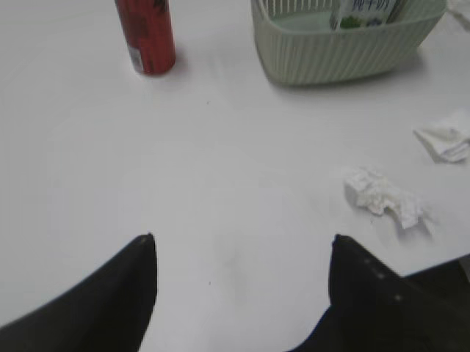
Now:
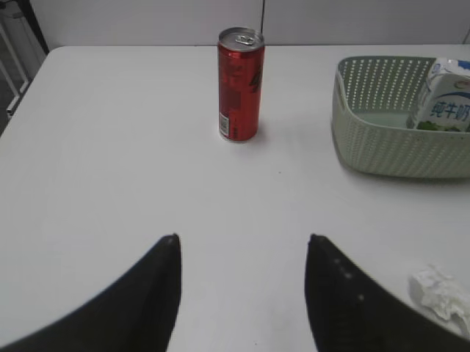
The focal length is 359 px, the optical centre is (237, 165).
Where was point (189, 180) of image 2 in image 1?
[111, 129]
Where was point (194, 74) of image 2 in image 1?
[90, 0]
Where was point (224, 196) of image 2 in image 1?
[154, 139]
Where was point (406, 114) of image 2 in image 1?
[328, 11]
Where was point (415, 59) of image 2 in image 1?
out of view
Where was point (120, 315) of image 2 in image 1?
on the gripper
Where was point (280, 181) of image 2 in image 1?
[211, 111]
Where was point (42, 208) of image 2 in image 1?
out of view
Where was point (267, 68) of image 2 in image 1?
out of view
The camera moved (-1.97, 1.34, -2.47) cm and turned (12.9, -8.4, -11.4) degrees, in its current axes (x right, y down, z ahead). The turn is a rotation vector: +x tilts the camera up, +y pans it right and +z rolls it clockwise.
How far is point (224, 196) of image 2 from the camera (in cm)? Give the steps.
Same point in image 1: (154, 139)
Lens distortion: small
Without the rotation = (154, 139) rotated by (-12.9, 8.4, 11.4) degrees = (206, 209)
Shift in x = 206 − 224 = -18 px
Pixels from centre = 206 − 237 = -31 px
Depth = (focal length × move right − pixels from centre × move ahead) ÷ shift = (359 × (-1.97) − (-31) × (-2.47)) ÷ (-18) = (-707.23 − 76.57) ÷ (-18) = -783.8 ÷ (-18) = 43.5 cm
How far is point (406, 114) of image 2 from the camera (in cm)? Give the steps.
Same point in image 1: (328, 11)
Lens distortion: small
Without the rotation = (328, 11) rotated by (-12.9, 8.4, 11.4) degrees = (400, 119)
Shift in x = 400 − 406 = -6 px, too small to triangulate
Estimated depth ≈ 55.1 cm
